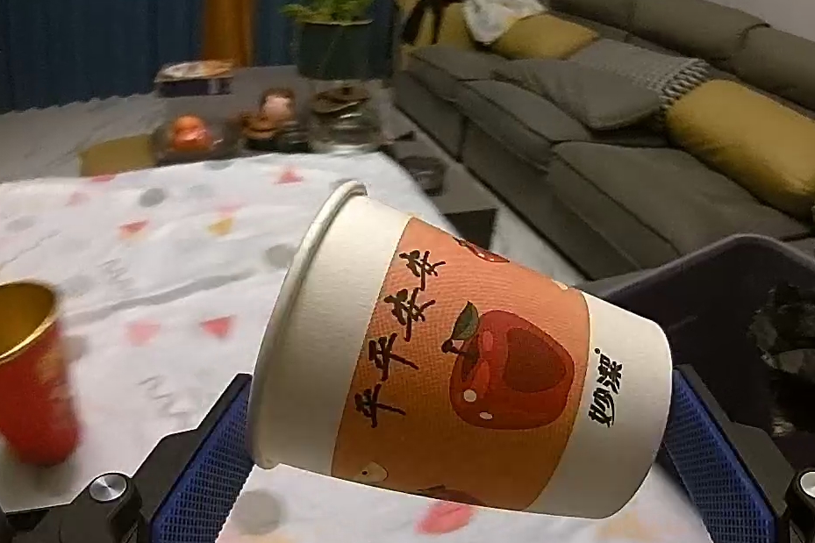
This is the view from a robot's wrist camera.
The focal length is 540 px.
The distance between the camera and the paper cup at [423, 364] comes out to 0.091 m.
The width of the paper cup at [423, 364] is 0.051 m.
